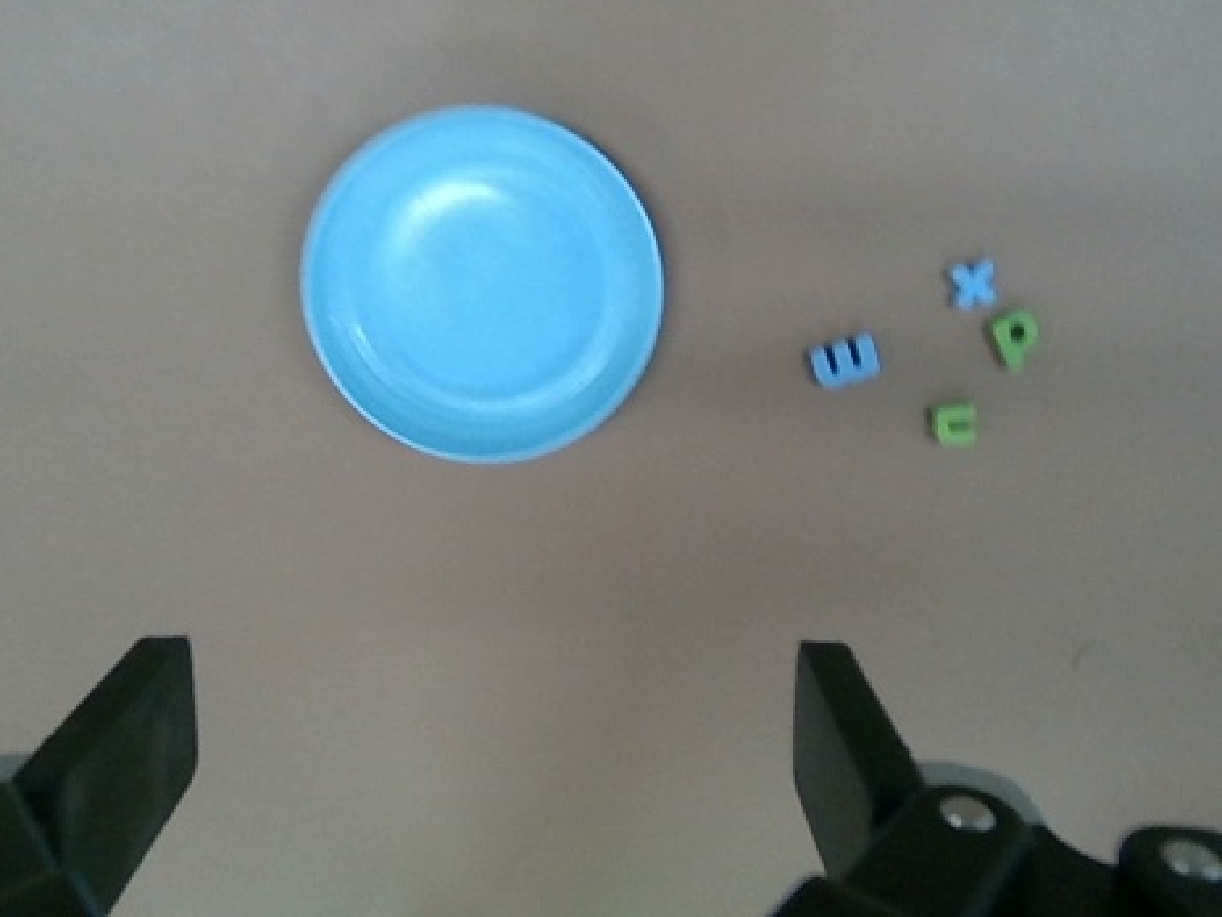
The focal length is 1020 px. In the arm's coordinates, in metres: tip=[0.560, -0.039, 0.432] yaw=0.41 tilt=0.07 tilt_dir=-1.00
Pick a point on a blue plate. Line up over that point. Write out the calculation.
Blue plate: pixel (483, 262)
Spot straight below the gripper: (533, 304)
Error right in the picture ~ -0.028 m
Error up in the picture ~ 0.025 m
Picture right, in the arm's axes = (cos(yaw), sin(yaw)) = (cos(0.41), sin(0.41)) = (0.917, 0.399)
Picture up, in the arm's axes = (-sin(yaw), cos(yaw)) = (-0.399, 0.917)
Move = error right * picture right + error up * picture up = -0.028 * (0.917, 0.399) + 0.025 * (-0.399, 0.917) = (-0.036, 0.012) m
Goal = tip + move = (0.560, -0.039) + (-0.036, 0.012) = (0.524, -0.027) m
Distance to move = sqrt((-0.036)**2 + 0.012**2) = 0.038 m
Lined up before the move (within 0.02 m)? 0.038 >= 0.02, so no
